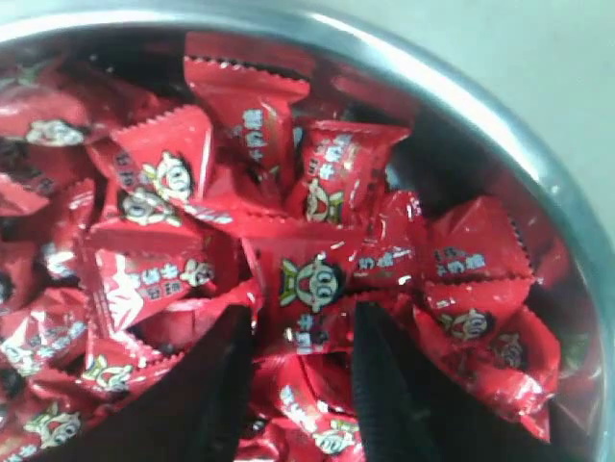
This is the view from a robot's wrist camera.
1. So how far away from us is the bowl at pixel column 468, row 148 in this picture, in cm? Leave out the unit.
10.7
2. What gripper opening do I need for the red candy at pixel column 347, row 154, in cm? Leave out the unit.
2.1
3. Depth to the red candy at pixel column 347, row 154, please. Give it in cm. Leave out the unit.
11.8
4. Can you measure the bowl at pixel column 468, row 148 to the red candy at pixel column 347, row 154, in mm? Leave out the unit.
28
